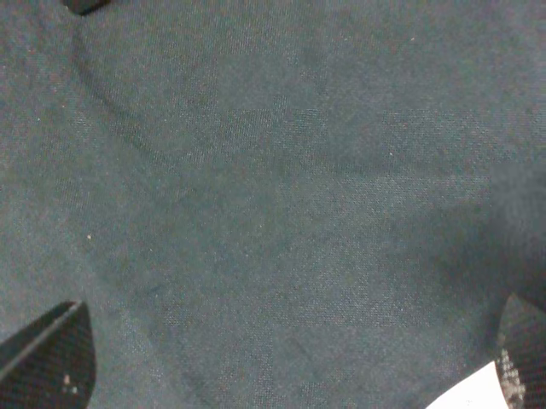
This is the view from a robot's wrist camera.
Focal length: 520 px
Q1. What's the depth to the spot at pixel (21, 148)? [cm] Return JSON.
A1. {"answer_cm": 42.1}

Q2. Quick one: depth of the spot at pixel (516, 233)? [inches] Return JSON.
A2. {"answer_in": 16.0}

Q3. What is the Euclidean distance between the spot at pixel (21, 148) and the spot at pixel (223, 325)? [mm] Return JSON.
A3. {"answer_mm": 216}

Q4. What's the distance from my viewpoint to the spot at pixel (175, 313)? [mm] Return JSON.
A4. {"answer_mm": 411}

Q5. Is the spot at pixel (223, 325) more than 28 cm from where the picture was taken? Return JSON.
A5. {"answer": true}

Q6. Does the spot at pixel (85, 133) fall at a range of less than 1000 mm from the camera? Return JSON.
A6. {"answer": true}

